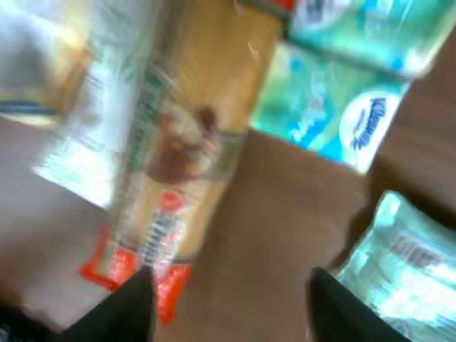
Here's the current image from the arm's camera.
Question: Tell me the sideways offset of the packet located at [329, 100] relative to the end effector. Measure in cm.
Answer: right by 5.4 centimeters

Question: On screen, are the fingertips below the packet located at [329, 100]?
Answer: yes

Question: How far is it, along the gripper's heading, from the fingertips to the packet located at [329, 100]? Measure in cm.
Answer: roughly 9.8 centimeters

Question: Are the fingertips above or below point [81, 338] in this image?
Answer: above

